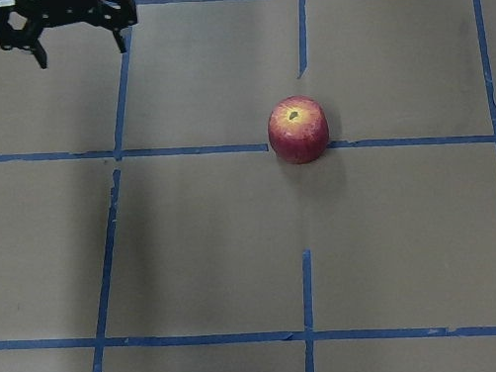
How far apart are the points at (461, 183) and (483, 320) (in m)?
0.169
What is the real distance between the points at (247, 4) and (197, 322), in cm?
45.1
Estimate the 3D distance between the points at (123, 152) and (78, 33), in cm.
20.7
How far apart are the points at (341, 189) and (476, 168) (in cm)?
17.1
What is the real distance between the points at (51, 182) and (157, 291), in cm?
20.5
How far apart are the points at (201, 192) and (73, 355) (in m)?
0.241
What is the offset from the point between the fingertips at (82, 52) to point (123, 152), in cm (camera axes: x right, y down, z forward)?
2.2, 11.5, 10.3
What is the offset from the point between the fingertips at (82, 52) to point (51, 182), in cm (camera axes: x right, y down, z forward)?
-6.6, 15.3, 8.8
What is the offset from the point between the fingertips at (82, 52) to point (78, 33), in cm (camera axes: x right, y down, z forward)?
-6.1, -5.6, 18.5
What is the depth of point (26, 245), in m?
0.853
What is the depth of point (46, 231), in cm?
86.0
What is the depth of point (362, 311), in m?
0.795
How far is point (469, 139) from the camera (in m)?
0.872
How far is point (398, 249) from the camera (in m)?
0.823
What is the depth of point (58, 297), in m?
0.825
